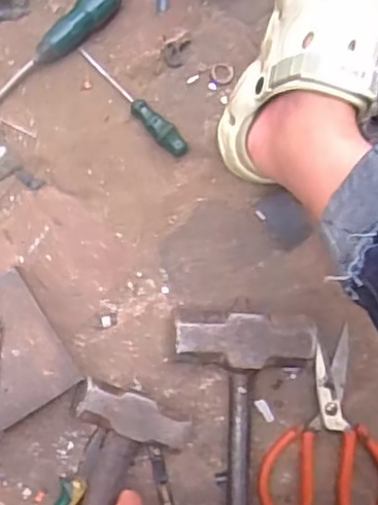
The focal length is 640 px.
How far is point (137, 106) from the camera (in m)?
0.594
